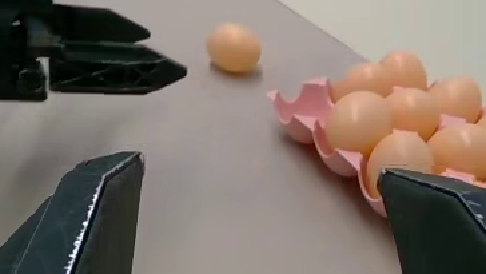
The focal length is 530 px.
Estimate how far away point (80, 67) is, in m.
0.281
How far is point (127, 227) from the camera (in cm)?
8.4
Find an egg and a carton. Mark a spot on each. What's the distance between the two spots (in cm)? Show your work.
Egg: pixel (234, 47), depth ≈ 43.5 cm
Carton: pixel (291, 104), depth ≈ 38.8 cm
Offset across the image ≈ 6.6 cm
Depth offset = 43.5 − 38.8 = 4.7 cm
Total distance = √(offset across the image² + depth offset²) = √(6.6² + 4.7²) = 8.1 cm
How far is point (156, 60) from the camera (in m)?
0.299
